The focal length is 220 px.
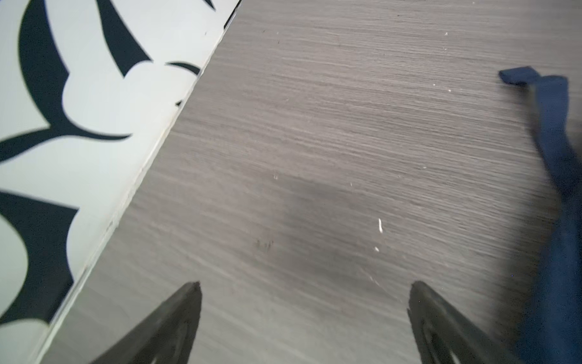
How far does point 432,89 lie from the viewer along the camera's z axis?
20.3 cm

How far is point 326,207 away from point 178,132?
202mm

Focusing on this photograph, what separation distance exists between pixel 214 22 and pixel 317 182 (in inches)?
11.72

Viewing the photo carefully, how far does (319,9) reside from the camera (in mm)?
281

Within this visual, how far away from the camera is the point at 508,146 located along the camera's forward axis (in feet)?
0.562

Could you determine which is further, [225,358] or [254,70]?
[254,70]

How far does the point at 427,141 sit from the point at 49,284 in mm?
386

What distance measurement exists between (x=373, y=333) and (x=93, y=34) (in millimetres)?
368

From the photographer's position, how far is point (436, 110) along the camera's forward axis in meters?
0.195

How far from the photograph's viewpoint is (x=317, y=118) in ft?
0.729

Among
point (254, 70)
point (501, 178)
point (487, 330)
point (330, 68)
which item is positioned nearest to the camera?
point (487, 330)

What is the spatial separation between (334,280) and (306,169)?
3.64 inches

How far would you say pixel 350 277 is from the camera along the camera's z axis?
0.546 feet

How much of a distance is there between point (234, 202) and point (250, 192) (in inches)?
0.68

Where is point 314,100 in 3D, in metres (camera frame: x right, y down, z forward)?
(0.026, -0.083, 0.231)

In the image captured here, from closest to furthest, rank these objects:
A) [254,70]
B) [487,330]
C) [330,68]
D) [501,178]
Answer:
[487,330], [501,178], [330,68], [254,70]

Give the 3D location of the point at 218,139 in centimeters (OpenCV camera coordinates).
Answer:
(-8.2, -4.6, 24.8)

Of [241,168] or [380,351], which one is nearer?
[380,351]

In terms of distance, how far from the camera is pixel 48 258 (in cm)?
23.2

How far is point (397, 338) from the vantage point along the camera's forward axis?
5.85 inches

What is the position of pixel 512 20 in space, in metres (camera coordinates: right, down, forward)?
(0.236, -0.161, 0.211)

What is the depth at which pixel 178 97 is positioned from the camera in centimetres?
30.0
